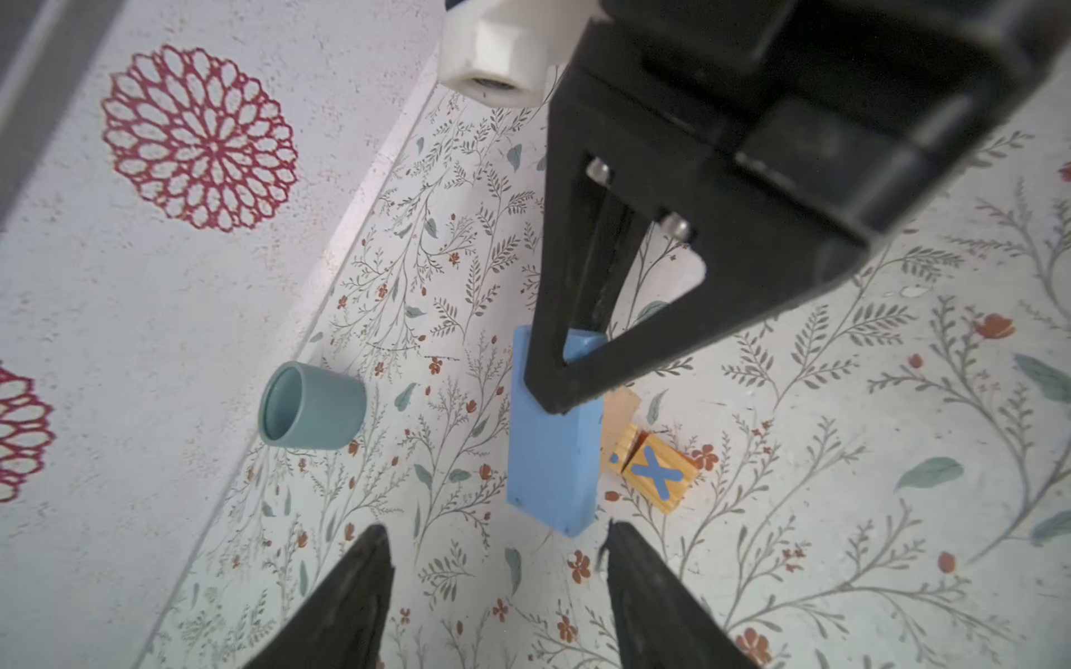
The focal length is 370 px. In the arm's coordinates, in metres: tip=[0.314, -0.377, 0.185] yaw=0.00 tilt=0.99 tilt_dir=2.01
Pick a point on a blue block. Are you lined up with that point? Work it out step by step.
Blue block: pixel (552, 484)
Going straight down, the gripper lands at: (557, 536)
Gap right in the picture ≈ 0.001 m
Gap up in the picture ≈ 0.015 m
Picture right, in the arm's axes = (cos(yaw), sin(yaw)) = (cos(0.00), sin(0.00)) = (1.000, 0.000)
Picture up, in the arm's axes = (-sin(yaw), cos(yaw)) = (0.000, 1.000)
Move = gap right × picture right + gap up × picture up = 0.001 × (1.000, 0.000) + 0.015 × (0.000, 1.000) = (0.001, 0.015) m
Target = tip + move = (0.314, -0.377) + (0.001, 0.015) = (0.315, -0.362) m
Distance to move = √(0.001² + 0.015²) = 0.015 m
Lined up (within 0.02 m)? 0.015 < 0.02, so yes
